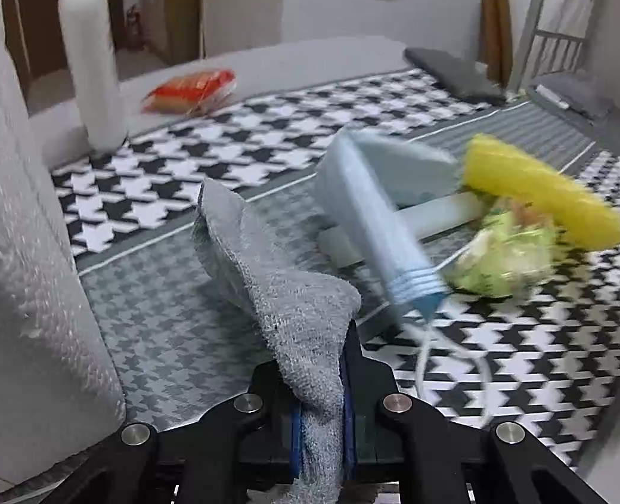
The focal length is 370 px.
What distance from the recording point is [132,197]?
221 mm

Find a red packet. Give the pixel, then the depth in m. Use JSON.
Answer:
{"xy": [193, 93], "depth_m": 0.290}

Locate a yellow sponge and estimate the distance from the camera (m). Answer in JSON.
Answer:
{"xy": [539, 191], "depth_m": 0.181}

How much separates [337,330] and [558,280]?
0.176 m

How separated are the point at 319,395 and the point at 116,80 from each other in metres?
0.271

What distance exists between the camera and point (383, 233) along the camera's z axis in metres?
0.139

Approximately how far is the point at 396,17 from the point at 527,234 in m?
1.661

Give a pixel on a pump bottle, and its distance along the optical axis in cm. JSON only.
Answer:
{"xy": [89, 60], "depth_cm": 20.1}

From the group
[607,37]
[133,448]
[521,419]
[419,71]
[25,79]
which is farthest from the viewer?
[25,79]

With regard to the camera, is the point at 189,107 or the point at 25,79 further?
the point at 25,79

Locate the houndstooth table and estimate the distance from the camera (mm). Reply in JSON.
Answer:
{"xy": [211, 155], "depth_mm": 257}

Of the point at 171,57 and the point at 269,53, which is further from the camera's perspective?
the point at 171,57

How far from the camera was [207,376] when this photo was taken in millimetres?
146

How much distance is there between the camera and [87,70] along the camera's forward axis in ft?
0.672

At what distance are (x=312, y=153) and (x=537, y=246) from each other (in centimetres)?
16.8

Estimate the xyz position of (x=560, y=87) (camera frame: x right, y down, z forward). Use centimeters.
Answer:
(105.1, -68.0, 116.6)

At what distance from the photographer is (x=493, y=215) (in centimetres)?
19.6

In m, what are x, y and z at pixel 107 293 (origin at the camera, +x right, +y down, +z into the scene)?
(-0.105, 0.022, 0.169)

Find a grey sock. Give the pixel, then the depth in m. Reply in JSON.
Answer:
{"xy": [282, 293], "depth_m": 0.085}

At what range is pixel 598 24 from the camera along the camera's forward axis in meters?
1.270

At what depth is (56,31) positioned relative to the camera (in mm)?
2339

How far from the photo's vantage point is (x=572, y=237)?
0.195 m

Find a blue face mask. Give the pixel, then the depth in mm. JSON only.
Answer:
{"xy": [378, 209], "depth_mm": 143}
